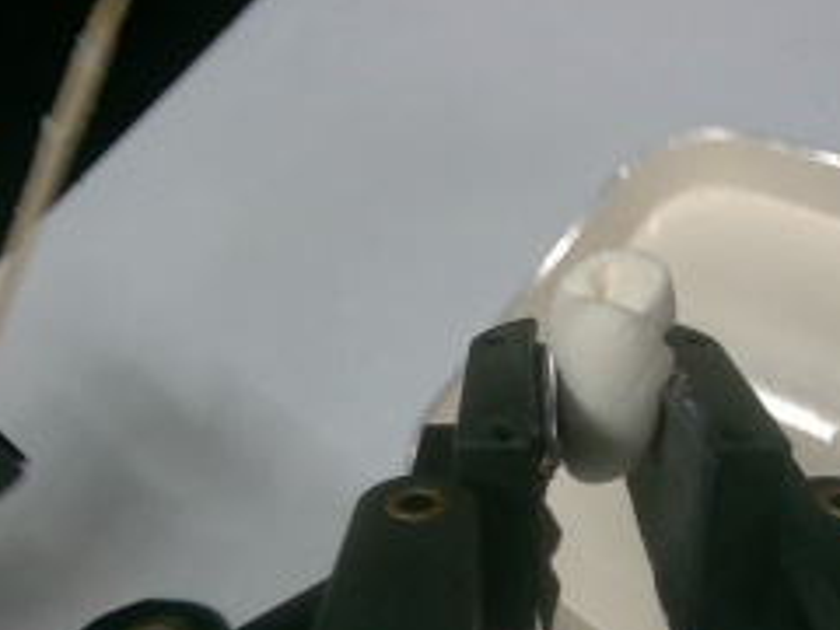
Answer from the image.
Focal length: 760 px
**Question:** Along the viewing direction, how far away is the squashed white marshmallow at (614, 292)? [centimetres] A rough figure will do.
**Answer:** 10 centimetres

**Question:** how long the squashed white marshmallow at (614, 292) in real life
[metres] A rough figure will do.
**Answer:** 0.03 metres

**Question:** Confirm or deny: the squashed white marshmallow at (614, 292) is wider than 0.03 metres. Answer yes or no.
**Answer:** no

